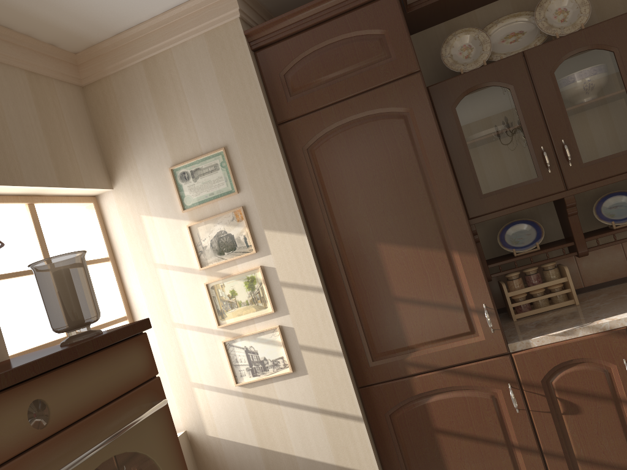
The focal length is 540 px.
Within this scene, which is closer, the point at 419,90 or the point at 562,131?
the point at 419,90

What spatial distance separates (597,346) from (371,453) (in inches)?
36.9

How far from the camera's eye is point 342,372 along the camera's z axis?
216 centimetres

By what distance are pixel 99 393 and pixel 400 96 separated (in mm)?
1469

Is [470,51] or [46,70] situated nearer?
[46,70]

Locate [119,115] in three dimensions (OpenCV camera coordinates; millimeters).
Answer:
(-844, -517, 2358)

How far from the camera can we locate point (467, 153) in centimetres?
231

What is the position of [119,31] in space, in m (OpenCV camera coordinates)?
(-0.81, -0.85, 2.27)

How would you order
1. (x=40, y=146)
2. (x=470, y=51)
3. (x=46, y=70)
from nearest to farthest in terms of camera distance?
(x=40, y=146)
(x=46, y=70)
(x=470, y=51)

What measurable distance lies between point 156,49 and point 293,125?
675 millimetres

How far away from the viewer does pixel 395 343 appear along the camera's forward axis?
2141mm

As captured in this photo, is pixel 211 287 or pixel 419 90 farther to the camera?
pixel 211 287

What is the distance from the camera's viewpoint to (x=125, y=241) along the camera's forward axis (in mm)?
2384

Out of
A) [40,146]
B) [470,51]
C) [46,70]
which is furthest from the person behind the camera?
[470,51]

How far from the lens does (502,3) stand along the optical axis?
99.1 inches

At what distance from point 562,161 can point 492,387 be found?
0.95 metres

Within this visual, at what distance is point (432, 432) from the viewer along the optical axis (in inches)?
83.6

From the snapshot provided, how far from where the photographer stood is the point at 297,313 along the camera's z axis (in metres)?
2.20

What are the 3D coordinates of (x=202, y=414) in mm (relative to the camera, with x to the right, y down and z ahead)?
(-476, 774, 2338)

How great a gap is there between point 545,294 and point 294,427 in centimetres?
122

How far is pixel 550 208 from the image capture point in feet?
8.25

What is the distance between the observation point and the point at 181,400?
2.36 meters

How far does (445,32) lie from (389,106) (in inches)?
30.3
